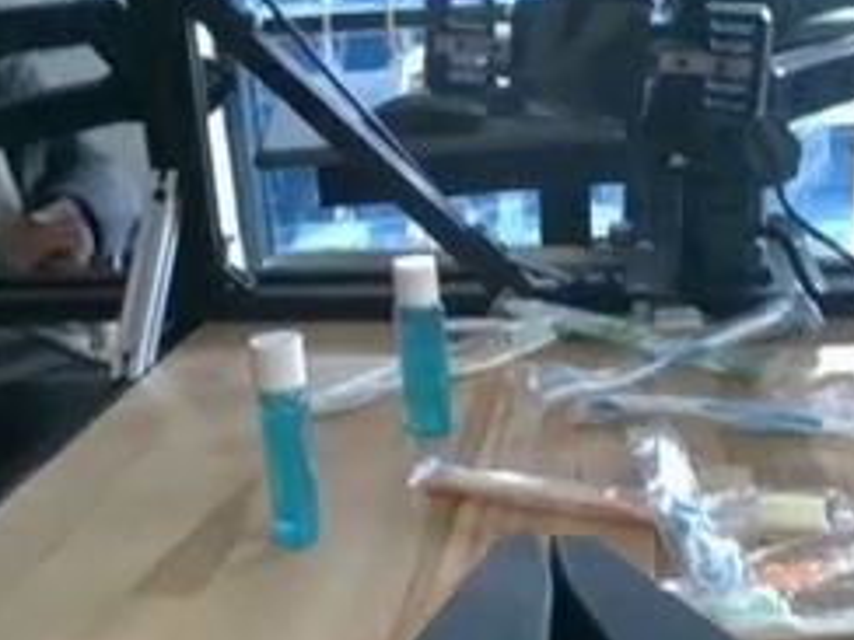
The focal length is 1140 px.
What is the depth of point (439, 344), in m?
0.583
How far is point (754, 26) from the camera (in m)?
0.567
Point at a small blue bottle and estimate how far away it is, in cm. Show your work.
Location: (278, 347)
Endpoints: (275, 332), (300, 547)
Apparent size = sqrt((300 - 275)**2 + (547 - 332)**2) = 216 px
Actual size ~ 9.2 cm
Distance = focal length * actual size / apparent size = 1140 * 9.2 / 216 = 48.6 cm
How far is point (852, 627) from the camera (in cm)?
39.9
